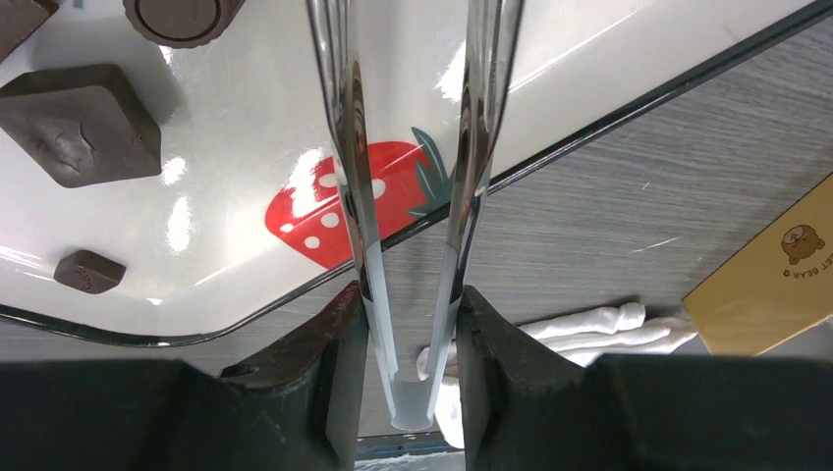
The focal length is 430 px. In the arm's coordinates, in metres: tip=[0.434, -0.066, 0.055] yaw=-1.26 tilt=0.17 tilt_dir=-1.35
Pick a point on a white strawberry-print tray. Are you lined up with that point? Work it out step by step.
White strawberry-print tray: pixel (224, 235)
Going straight down, the gripper lands at: (401, 247)
Error right in the image: about -0.065 m
Error up in the image: about 0.002 m
Image right, in the arm's axes = (cos(yaw), sin(yaw)) = (cos(-1.26), sin(-1.26)) = (0.306, -0.952)
Image up, in the arm's axes = (-sin(yaw), cos(yaw)) = (0.952, 0.306)
Move = error right * image right + error up * image up = -0.065 * (0.306, -0.952) + 0.002 * (0.952, 0.306) = (-0.018, 0.062) m
New position = tip + move = (0.434, -0.066) + (-0.018, 0.062) = (0.416, -0.004) m
Distance to move = sqrt((-0.018)^2 + 0.062^2) = 0.065 m
Lined up (within 0.02 m)? 0.065 >= 0.02, so no
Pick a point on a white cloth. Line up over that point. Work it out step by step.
White cloth: pixel (594, 333)
Going straight down, the gripper lands at: (401, 247)
Error right in the image: about 0.130 m
Error up in the image: about -0.133 m
Image right, in the arm's axes = (cos(yaw), sin(yaw)) = (cos(-1.26), sin(-1.26)) = (0.306, -0.952)
Image up, in the arm's axes = (-sin(yaw), cos(yaw)) = (0.952, 0.306)
Move = error right * image right + error up * image up = 0.130 * (0.306, -0.952) + (-0.133) * (0.952, 0.306) = (-0.087, -0.164) m
New position = tip + move = (0.434, -0.066) + (-0.087, -0.164) = (0.347, -0.230) m
Distance to move = sqrt((-0.087)^2 + (-0.164)^2) = 0.186 m
Lined up before moving (within 0.02 m)? 0.186 >= 0.02, so no
